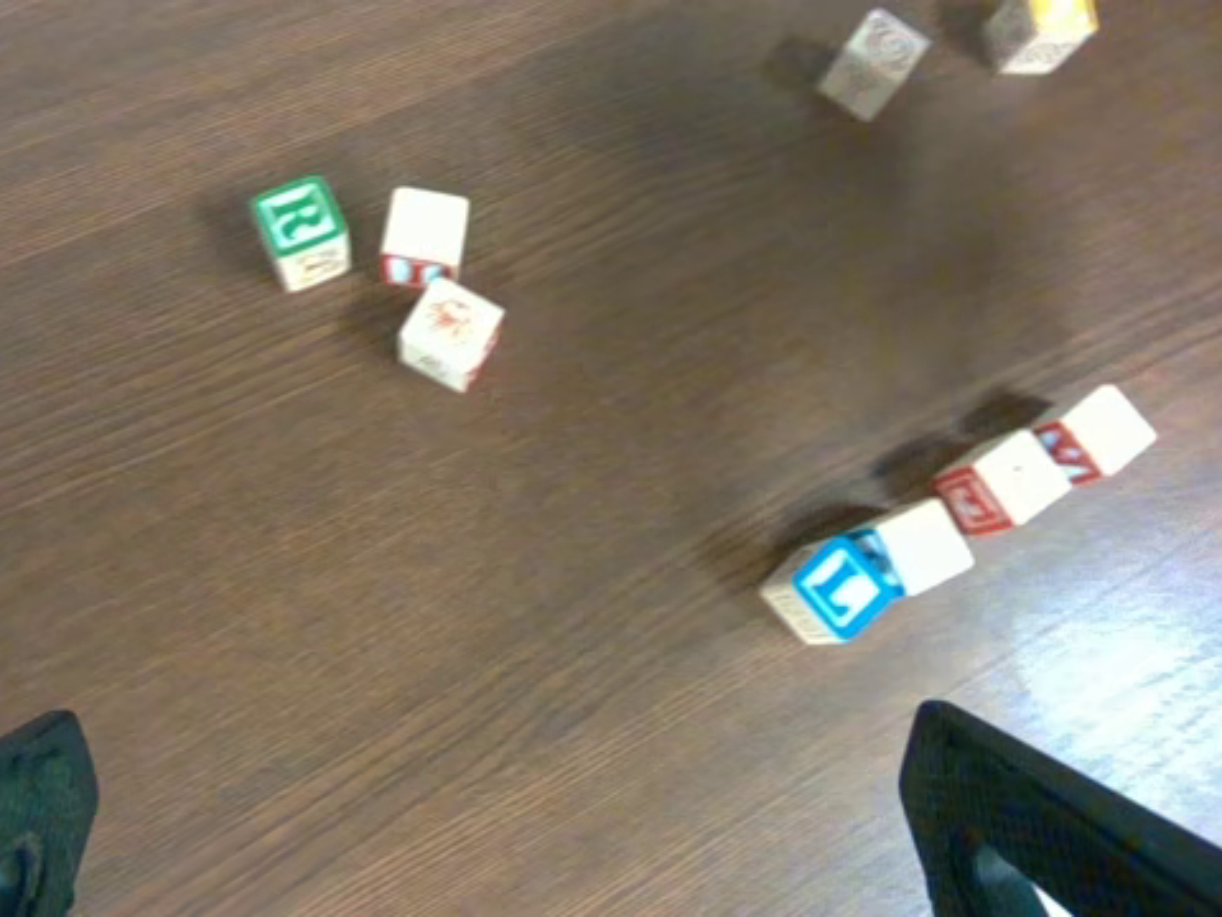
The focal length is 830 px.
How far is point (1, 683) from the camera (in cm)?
30.4
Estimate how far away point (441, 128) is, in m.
0.381
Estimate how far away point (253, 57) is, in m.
0.381
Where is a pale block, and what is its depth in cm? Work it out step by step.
Location: (454, 327)
Edge pixels: (427, 376), (471, 293)
Size in the image = √((471 − 427)² + (376 − 293)²) = 94 px
True size ≈ 3.8 cm
Distance = focal length × true size / size in the image = 830 × 3.8 / 94 = 33.6 cm
